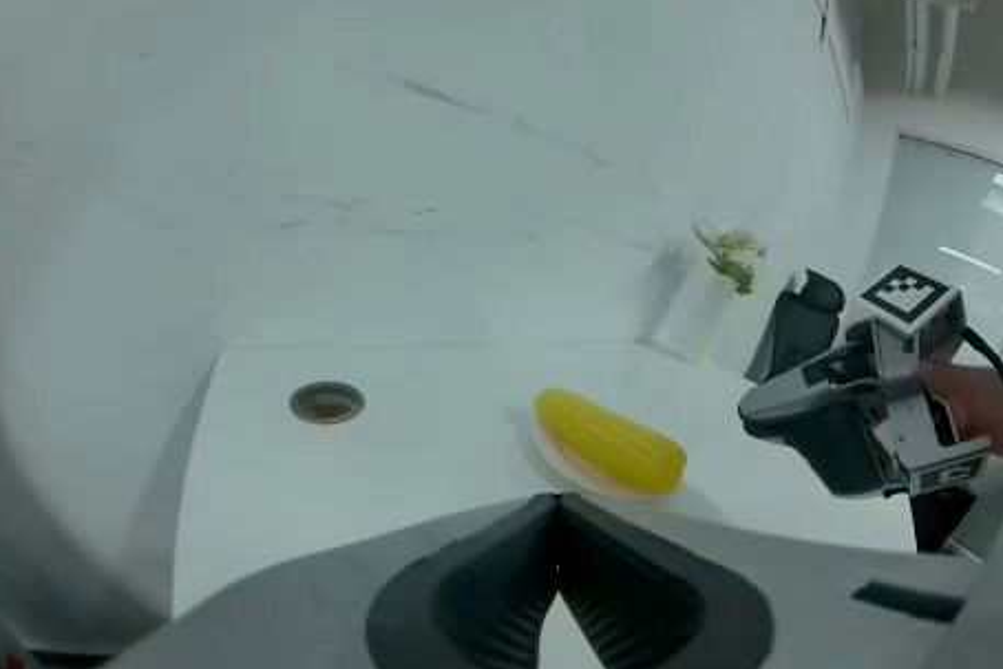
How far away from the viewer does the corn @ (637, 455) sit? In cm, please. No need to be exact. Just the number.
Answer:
27
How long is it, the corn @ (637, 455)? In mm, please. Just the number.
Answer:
150
